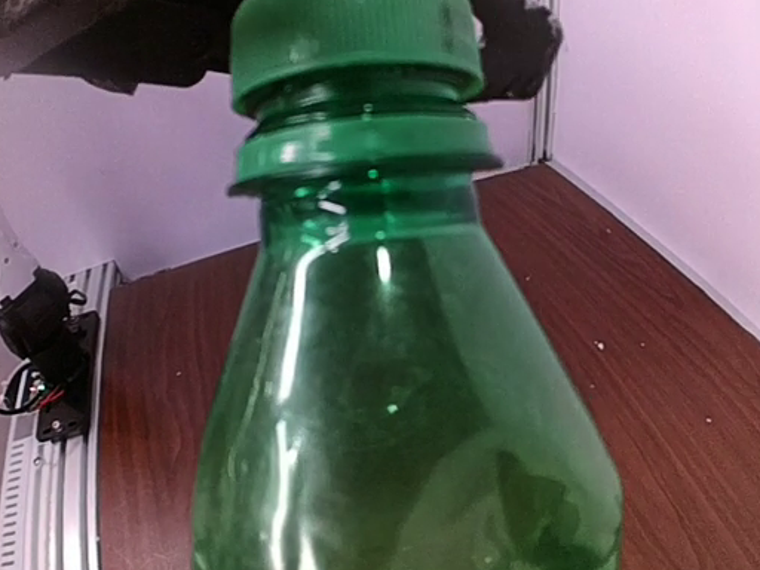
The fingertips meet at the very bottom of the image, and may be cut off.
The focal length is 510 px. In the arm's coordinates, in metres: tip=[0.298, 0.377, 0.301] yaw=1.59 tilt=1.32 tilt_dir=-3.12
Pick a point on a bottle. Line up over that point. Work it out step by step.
Bottle: pixel (407, 477)
Where the gripper would land: (414, 547)
Offset right in the picture ≈ 0.002 m
Offset up in the picture ≈ -0.014 m (as if seen from straight overhead; perspective puts the point's pixel above the landing spot)
Picture right, in the arm's axes = (cos(yaw), sin(yaw)) = (cos(1.59), sin(1.59)) = (-0.019, 1.000)
Picture up, in the arm's axes = (-sin(yaw), cos(yaw)) = (-1.000, -0.019)
Move = offset right × picture right + offset up × picture up = 0.002 × (-0.019, 1.000) + (-0.014) × (-1.000, -0.019) = (0.014, 0.002) m
Goal = tip + move = (0.298, 0.377) + (0.014, 0.002) = (0.312, 0.379) m
Length of the move = √(0.014² + 0.002²) = 0.014 m
Lined up already (within 0.02 m)? 0.014 < 0.02, so yes
